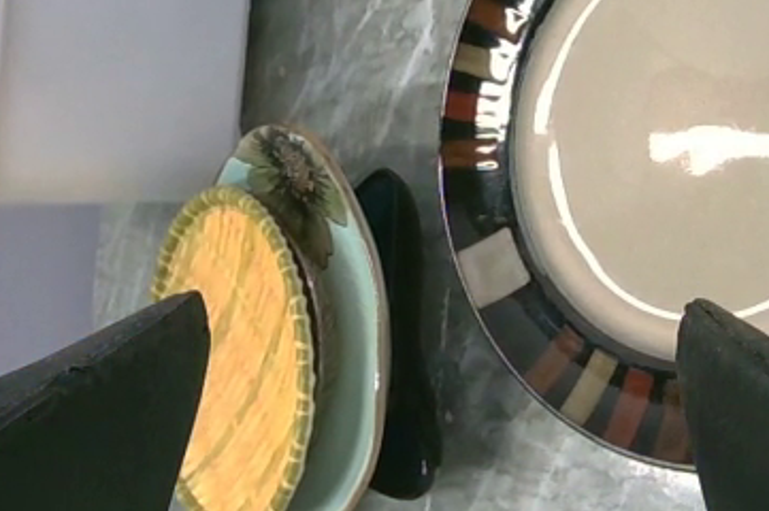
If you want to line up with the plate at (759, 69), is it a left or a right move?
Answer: right
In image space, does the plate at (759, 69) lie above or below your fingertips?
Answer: above
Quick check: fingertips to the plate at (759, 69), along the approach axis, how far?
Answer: about 5.0 in
